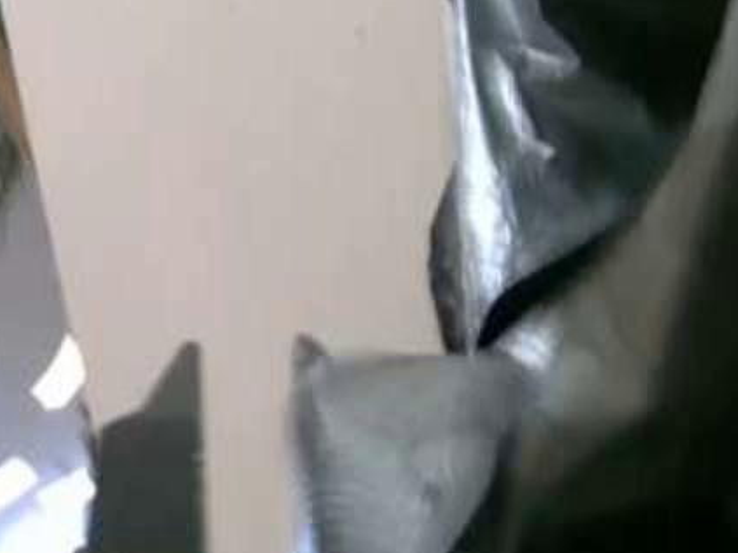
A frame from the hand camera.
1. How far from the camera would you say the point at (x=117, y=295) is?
approximately 0.690 metres
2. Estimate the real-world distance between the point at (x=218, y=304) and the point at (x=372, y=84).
approximately 0.178 metres
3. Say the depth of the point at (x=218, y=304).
approximately 0.576 metres
